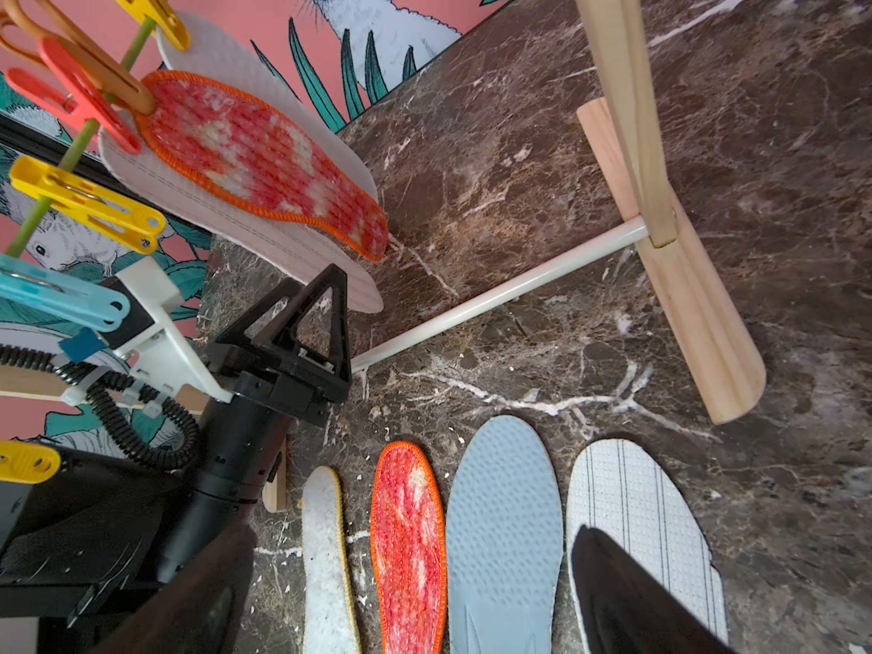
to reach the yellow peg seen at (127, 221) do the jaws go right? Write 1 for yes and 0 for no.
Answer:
0
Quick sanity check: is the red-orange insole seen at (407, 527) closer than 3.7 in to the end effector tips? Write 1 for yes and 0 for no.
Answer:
0
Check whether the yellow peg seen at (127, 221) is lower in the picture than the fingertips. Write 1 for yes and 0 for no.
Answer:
0
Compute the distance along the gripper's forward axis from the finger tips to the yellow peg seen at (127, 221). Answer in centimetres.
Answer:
11.9 cm
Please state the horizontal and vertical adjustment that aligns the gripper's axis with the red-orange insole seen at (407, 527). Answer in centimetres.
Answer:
0.2 cm left / 17.5 cm down
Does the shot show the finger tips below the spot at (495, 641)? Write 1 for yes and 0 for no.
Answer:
0
